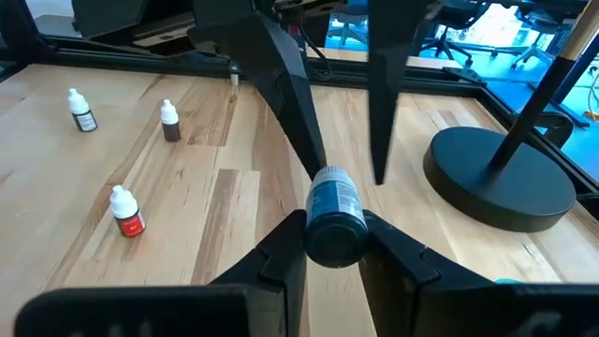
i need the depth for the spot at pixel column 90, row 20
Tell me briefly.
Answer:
Its depth is about 11.3 centimetres.
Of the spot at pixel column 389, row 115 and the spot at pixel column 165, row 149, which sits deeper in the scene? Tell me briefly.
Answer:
The spot at pixel column 165, row 149, by depth.
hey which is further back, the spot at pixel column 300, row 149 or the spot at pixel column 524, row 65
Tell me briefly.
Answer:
The spot at pixel column 524, row 65.
